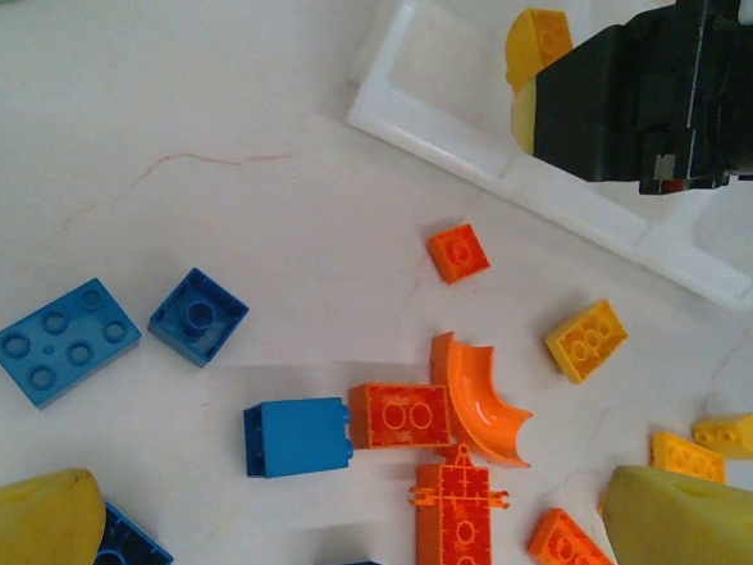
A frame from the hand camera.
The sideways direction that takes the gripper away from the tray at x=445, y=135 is left.
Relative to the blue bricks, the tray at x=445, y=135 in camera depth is farther.
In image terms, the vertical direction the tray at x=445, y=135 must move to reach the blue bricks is down.
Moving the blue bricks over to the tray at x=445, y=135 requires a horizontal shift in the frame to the right.
